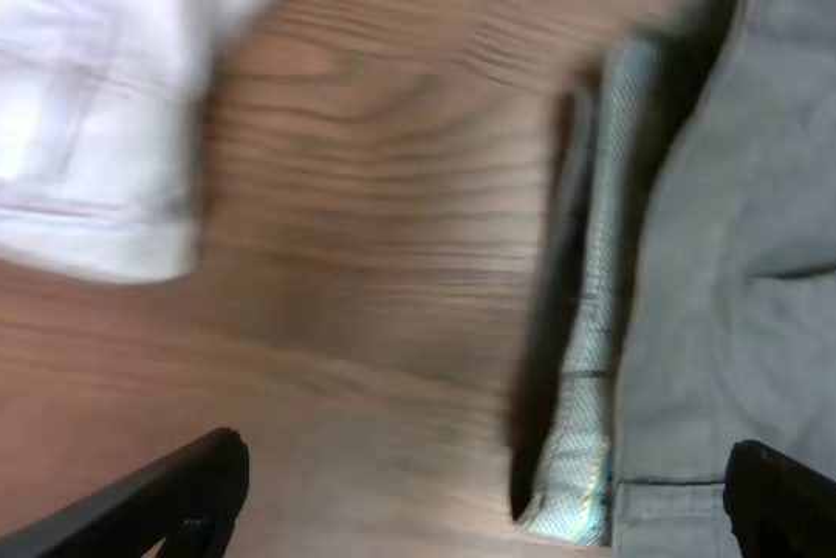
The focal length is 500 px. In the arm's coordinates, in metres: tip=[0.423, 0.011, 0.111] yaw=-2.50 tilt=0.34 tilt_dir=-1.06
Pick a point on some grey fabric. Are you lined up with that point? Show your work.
Grey fabric: pixel (805, 338)
Where the gripper would land: (474, 326)
Offset right in the image ≈ 0.147 m
Offset up in the image ≈ -0.005 m
Image right, in the arm's axes = (cos(yaw), sin(yaw)) = (cos(-2.50), sin(-2.50)) = (-0.801, -0.598)
Image up, in the arm's axes = (-sin(yaw), cos(yaw)) = (0.598, -0.801)
Move = offset right × image right + offset up × image up = 0.147 × (-0.801, -0.598) + (-0.005) × (0.598, -0.801) = (-0.121, -0.084) m
Goal = tip + move = (0.423, 0.011) + (-0.121, -0.084) = (0.302, -0.073) m
Distance to move = √((-0.121)² + (-0.084)²) = 0.147 m
Lined up (within 0.02 m)? 0.147 ≥ 0.02, so no
